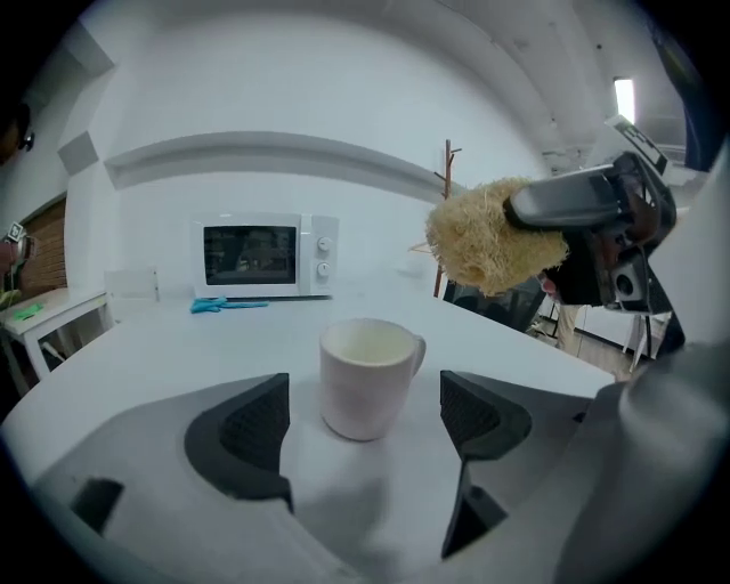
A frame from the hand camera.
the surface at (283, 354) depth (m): 0.248
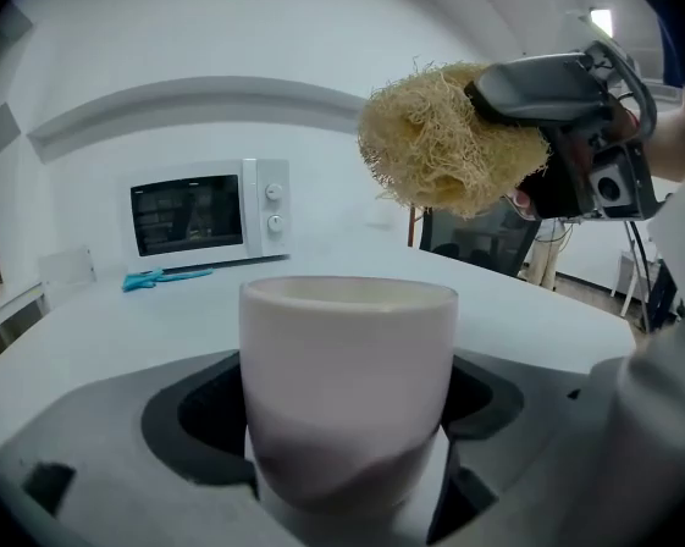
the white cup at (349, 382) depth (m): 0.057
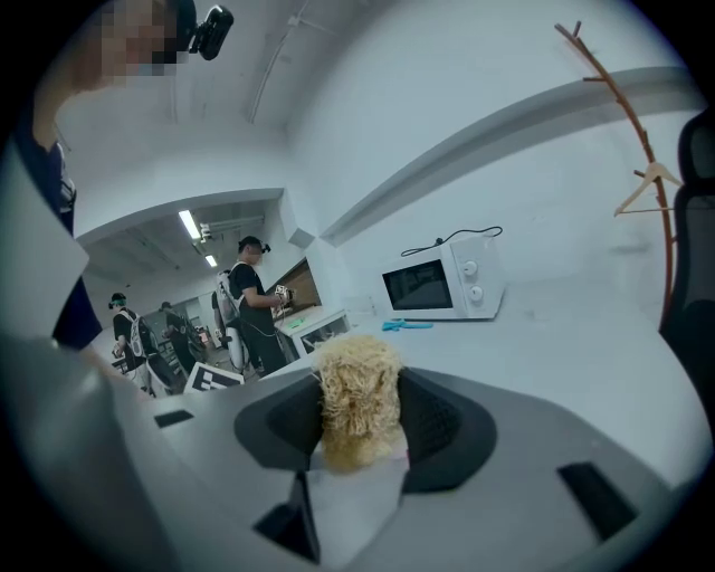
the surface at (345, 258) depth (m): 1.641
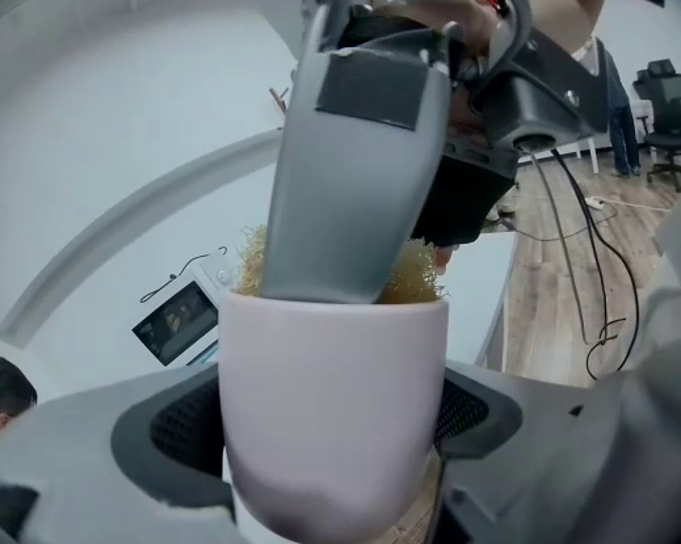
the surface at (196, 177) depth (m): 0.858
